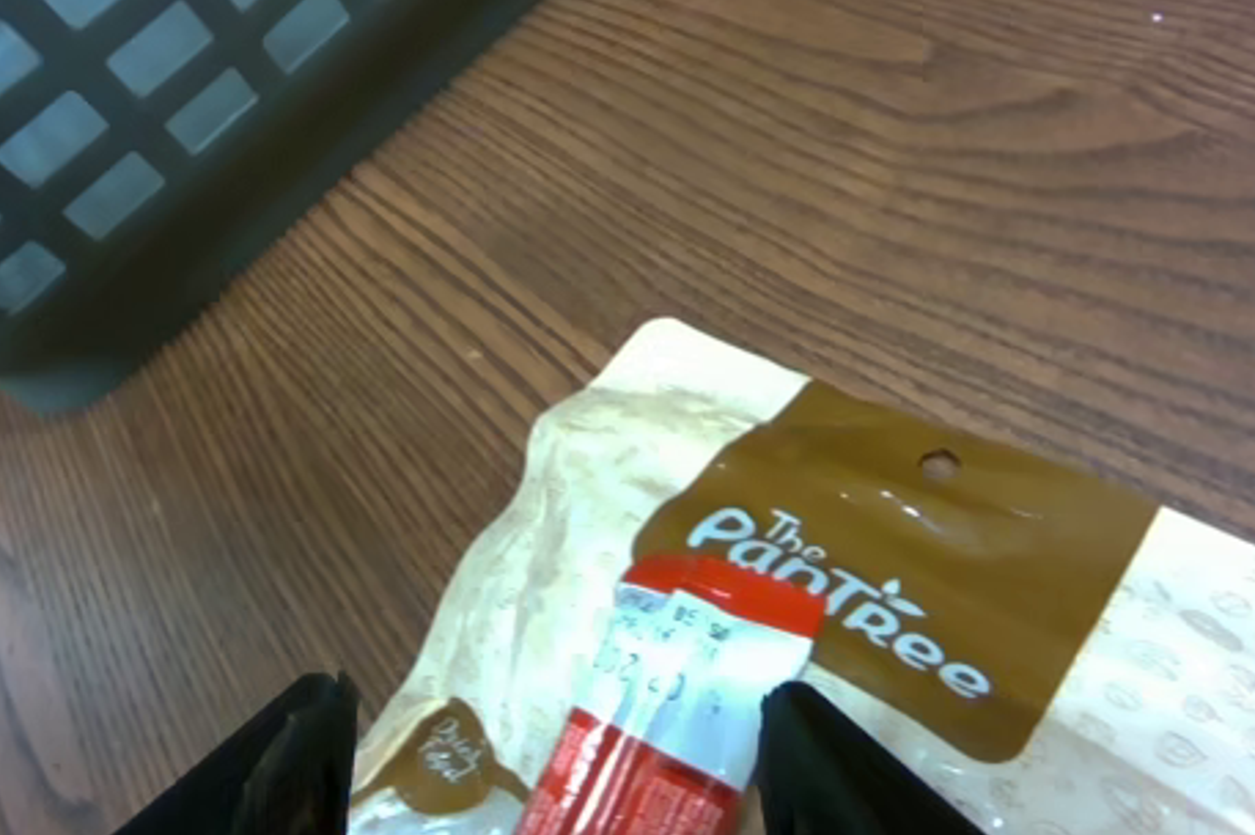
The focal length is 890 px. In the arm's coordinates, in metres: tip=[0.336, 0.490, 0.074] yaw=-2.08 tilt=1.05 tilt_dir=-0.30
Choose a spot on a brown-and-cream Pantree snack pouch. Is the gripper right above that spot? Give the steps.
Brown-and-cream Pantree snack pouch: pixel (1160, 701)
Going straight down, the gripper lands at: (662, 793)
Offset right in the picture ≈ 0.070 m
Offset up in the picture ≈ 0.012 m
Picture right, in the arm's axes = (cos(yaw), sin(yaw)) = (cos(-2.08), sin(-2.08)) = (-0.487, -0.873)
Picture up, in the arm's axes = (-sin(yaw), cos(yaw)) = (0.873, -0.487)
Move = offset right × picture right + offset up × picture up = 0.070 × (-0.487, -0.873) + 0.012 × (0.873, -0.487) = (-0.024, -0.067) m
New position = tip + move = (0.336, 0.490) + (-0.024, -0.067) = (0.312, 0.423) m
Distance to move = √((-0.024)² + (-0.067)²) = 0.071 m
Lined up (within 0.02 m)? 0.071 ≥ 0.02, so no
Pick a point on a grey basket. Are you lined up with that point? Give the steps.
Grey basket: pixel (1, 81)
Going straight down, the gripper lands at: (662, 793)
Offset right in the picture ≈ -0.140 m
Offset up in the picture ≈ 0.155 m
Picture right, in the arm's axes = (cos(yaw), sin(yaw)) = (cos(-2.08), sin(-2.08)) = (-0.487, -0.873)
Picture up, in the arm's axes = (-sin(yaw), cos(yaw)) = (0.873, -0.487)
Move = offset right × picture right + offset up × picture up = -0.140 × (-0.487, -0.873) + 0.155 × (0.873, -0.487) = (0.203, 0.047) m
New position = tip + move = (0.336, 0.490) + (0.203, 0.047) = (0.539, 0.537) m
Distance to move = √(0.203² + 0.047²) = 0.208 m
Lined up (within 0.02 m)? 0.208 ≥ 0.02, so no
